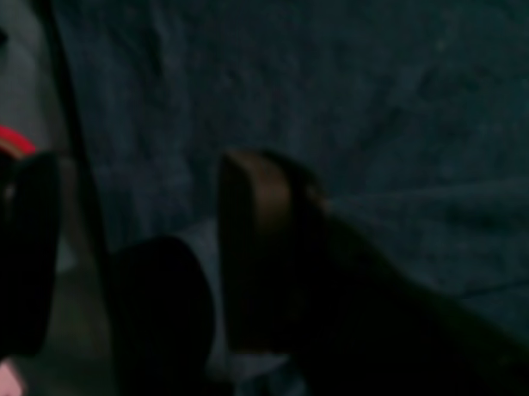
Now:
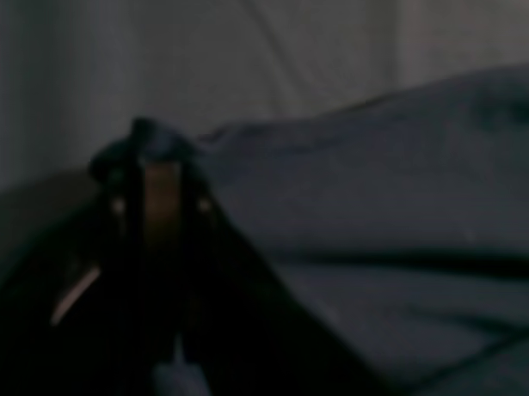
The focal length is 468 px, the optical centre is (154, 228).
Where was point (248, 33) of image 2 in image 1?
out of view
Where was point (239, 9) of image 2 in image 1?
out of view
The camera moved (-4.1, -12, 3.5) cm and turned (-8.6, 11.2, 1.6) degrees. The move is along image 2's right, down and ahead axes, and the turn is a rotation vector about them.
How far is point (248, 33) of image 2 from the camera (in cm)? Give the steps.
In image 1: out of view, so can't triangulate
Estimated depth ≈ 16.9 cm
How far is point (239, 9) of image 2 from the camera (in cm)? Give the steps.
In image 1: out of view, so can't triangulate
Estimated depth ≈ 16.7 cm
